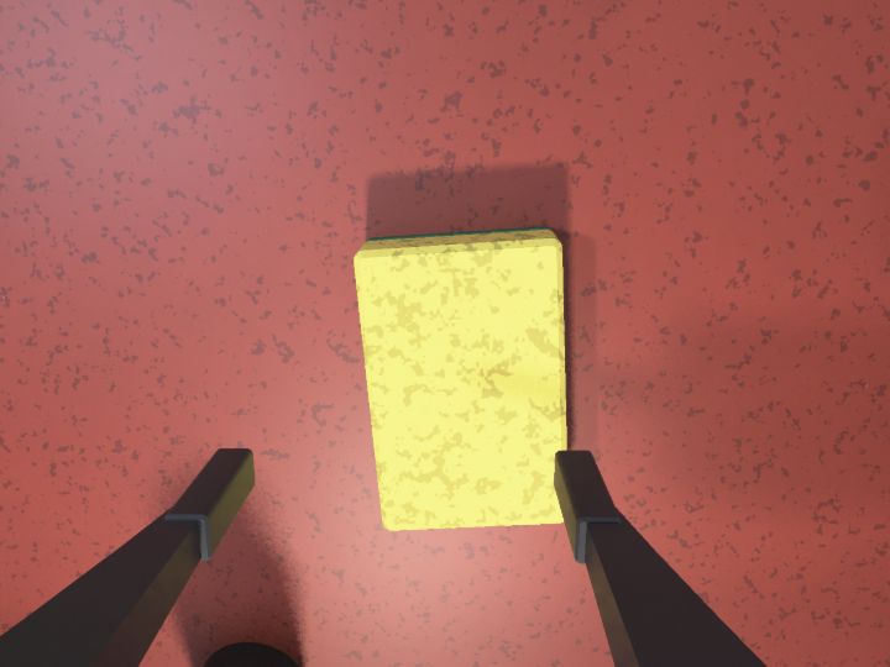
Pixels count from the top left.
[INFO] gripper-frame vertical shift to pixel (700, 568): 96 mm down
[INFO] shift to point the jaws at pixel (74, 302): 123 mm left, 7 mm up
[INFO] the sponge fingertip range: 89 mm
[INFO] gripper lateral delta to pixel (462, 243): 12 mm right
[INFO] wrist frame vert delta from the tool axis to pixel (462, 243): 31 mm up
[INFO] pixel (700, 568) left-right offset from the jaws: 103 mm right
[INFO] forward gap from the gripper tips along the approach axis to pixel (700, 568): 116 mm
